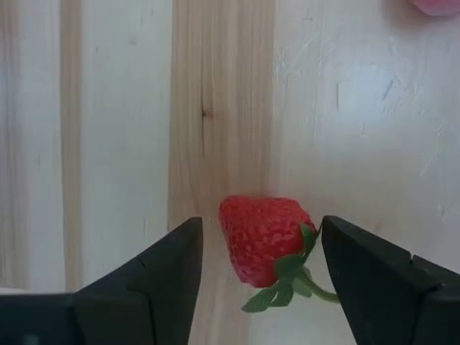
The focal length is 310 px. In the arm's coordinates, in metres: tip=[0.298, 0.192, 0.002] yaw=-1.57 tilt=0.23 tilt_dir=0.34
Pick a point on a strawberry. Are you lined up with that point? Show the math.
Strawberry: at (261, 239)
Where the gripper would land: (264, 227)
Error right in the image ≈ -0.002 m
Error up in the image ≈ -0.002 m
Image right, in the arm's axes = (cos(yaw), sin(yaw)) = (cos(-1.57), sin(-1.57)) = (0.001, -1.000)
Image up, in the arm's axes = (-sin(yaw), cos(yaw)) = (1.000, 0.001)
Move = error right * image right + error up * image up = -0.002 * (0.001, -1.000) + (-0.002) * (1.000, 0.001) = (-0.002, 0.002) m
Goal = tip + move = (0.298, 0.192) + (-0.002, 0.002) = (0.296, 0.194) m
Length of the move = sqrt((-0.002)^2 + 0.002^2) = 0.003 m
Lined up (within 0.02 m)? 0.003 < 0.02, so yes
